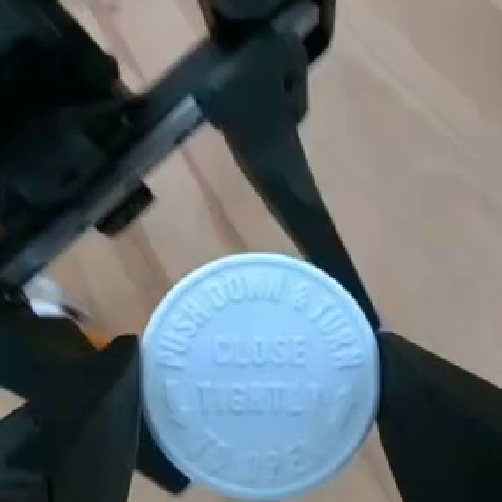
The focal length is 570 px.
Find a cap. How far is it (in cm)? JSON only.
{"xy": [259, 353], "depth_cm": 10.1}
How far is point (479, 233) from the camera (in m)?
0.269
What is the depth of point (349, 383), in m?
0.099
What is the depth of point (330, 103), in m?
0.327
